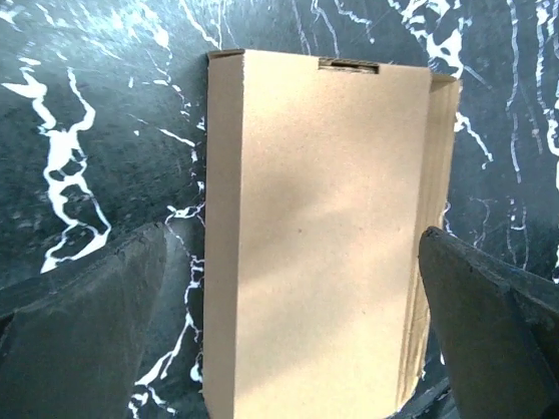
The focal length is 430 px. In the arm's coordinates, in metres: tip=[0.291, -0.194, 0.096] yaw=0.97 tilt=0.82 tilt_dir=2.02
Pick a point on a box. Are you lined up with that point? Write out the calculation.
Box: pixel (331, 128)
Going straight down, the gripper lands at: (261, 216)
Gap right in the picture ≈ 0.031 m
Gap up in the picture ≈ 0.033 m
Picture right, in the arm's axes = (cos(yaw), sin(yaw)) = (cos(0.97), sin(0.97)) = (0.565, 0.825)
Picture up, in the arm's axes = (-sin(yaw), cos(yaw)) = (-0.825, 0.565)
Move = gap right × picture right + gap up × picture up = 0.031 × (0.565, 0.825) + 0.033 × (-0.825, 0.565) = (-0.010, 0.044) m
Target = tip + move = (0.291, -0.194) + (-0.010, 0.044) = (0.281, -0.150) m
Distance to move = √((-0.010)² + 0.044²) = 0.045 m
Lined up (within 0.02 m)? 0.045 ≥ 0.02, so no
